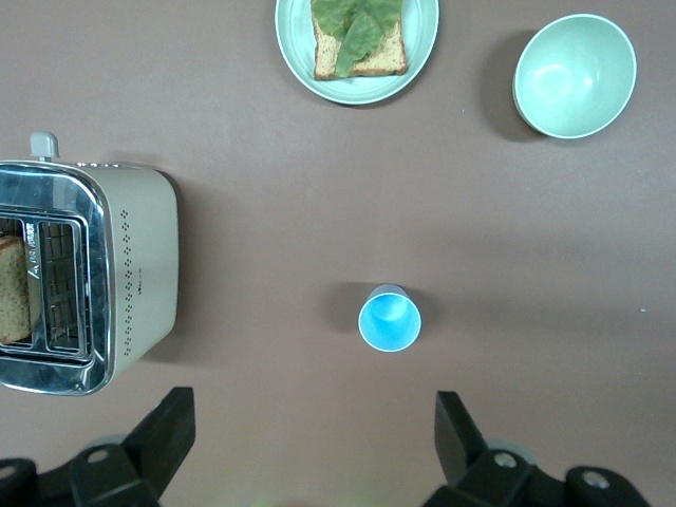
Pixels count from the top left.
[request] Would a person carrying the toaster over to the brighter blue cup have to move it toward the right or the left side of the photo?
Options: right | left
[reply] right
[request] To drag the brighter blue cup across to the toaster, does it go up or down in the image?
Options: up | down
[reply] up
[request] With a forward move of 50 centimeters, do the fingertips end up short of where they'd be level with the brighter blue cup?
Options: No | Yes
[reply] No
